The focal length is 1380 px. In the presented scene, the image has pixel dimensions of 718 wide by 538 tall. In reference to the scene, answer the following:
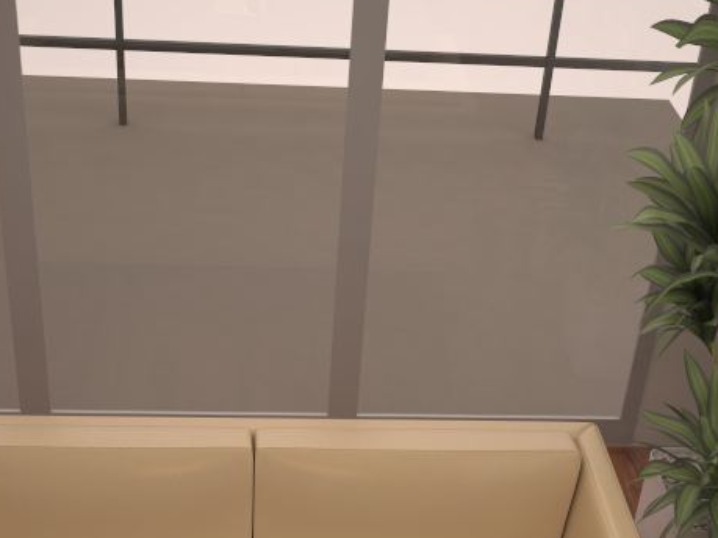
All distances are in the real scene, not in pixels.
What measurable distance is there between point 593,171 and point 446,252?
1.68ft

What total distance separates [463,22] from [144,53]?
35.5 inches

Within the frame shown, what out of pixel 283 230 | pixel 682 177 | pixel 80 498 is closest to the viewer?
pixel 80 498

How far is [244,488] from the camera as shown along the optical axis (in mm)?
3289

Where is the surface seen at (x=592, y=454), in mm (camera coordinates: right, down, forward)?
(580, 456, 3407)

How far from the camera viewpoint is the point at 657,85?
422cm

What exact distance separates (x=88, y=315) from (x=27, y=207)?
0.40 m

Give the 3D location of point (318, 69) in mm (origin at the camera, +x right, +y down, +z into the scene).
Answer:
(-115, -558, 4113)

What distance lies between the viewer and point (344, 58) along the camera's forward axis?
410 cm

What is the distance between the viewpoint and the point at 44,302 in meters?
4.39

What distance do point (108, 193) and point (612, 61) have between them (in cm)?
153

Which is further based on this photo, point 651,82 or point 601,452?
point 651,82

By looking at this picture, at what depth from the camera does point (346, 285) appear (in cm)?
444

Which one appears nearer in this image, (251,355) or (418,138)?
(418,138)

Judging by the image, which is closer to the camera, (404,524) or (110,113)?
(404,524)

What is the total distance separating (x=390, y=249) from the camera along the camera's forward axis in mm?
4401

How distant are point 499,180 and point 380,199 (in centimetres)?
37

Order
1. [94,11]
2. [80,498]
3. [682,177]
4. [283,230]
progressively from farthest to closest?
1. [283,230]
2. [94,11]
3. [682,177]
4. [80,498]

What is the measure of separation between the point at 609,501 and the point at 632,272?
1.41 m

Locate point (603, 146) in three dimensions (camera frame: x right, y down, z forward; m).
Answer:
(0.74, -0.36, 4.29)

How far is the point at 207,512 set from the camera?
10.8 ft

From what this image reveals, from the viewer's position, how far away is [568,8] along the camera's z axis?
4.09 metres

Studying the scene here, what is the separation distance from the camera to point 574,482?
11.0 feet
